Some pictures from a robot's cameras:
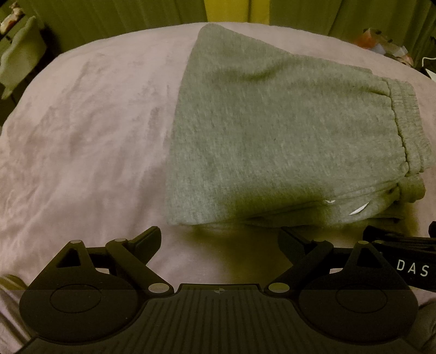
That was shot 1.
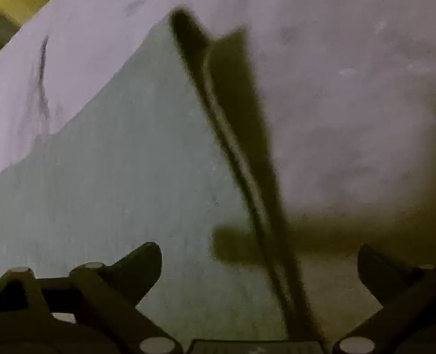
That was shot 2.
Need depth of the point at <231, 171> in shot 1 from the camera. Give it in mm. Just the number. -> 206
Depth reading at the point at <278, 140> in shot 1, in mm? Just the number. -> 214
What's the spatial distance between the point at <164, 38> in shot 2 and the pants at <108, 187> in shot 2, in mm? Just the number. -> 114
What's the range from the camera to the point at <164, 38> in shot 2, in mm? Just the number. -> 231
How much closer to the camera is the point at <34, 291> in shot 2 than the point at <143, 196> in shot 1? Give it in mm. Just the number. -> 165
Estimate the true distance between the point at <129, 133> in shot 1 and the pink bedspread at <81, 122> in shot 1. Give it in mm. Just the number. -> 130
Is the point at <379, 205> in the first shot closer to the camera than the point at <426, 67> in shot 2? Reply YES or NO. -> NO.
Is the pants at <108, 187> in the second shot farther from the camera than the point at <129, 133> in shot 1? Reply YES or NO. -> NO.
